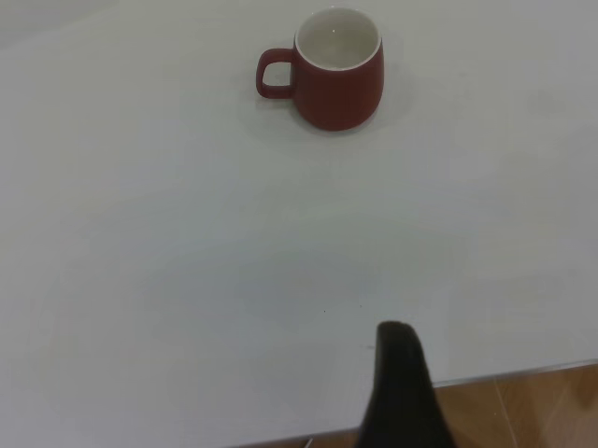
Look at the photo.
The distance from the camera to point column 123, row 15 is 0.557 metres.
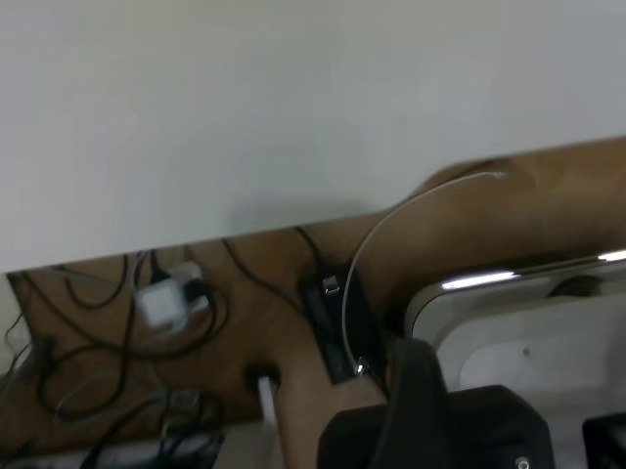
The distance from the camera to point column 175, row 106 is 0.344 metres.
